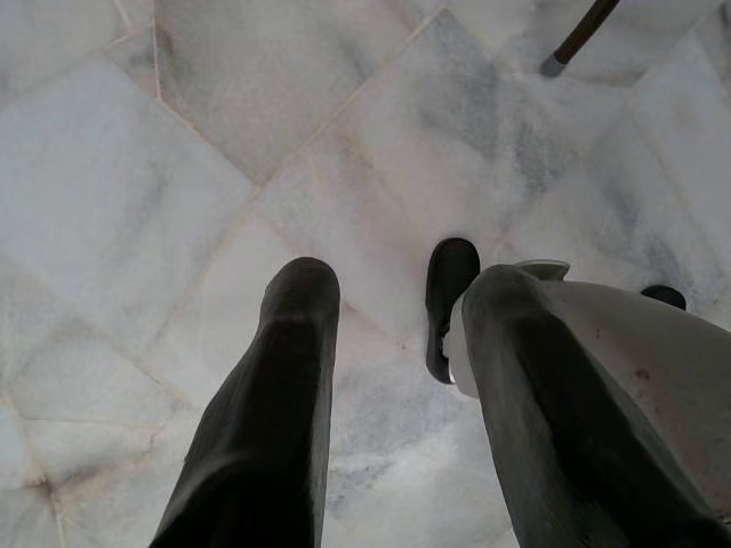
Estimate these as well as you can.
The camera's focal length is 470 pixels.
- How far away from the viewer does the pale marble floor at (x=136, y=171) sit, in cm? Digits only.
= 59.4
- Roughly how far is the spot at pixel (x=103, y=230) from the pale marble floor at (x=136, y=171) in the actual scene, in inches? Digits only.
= 3.5
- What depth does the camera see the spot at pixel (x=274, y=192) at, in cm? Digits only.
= 60.4
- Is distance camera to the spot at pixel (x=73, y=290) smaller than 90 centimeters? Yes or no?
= Yes.
